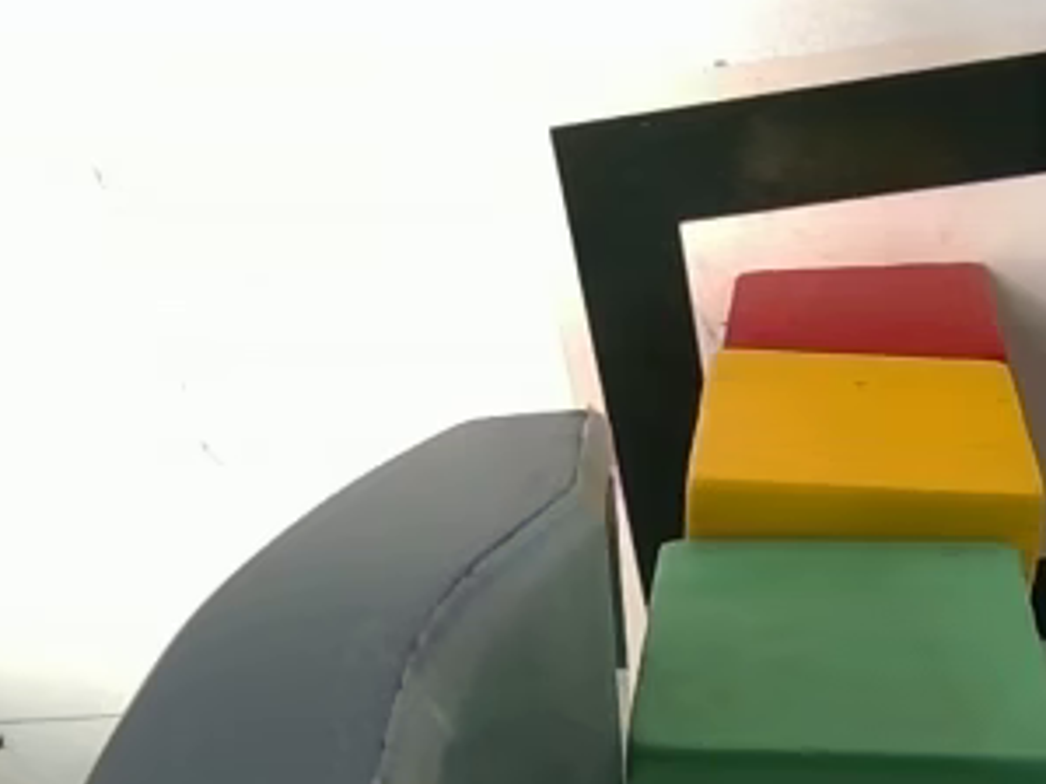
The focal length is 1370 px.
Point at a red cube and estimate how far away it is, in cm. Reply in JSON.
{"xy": [879, 306], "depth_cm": 21.3}
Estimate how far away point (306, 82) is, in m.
0.219
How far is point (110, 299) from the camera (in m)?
0.244
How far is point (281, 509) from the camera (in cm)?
26.3
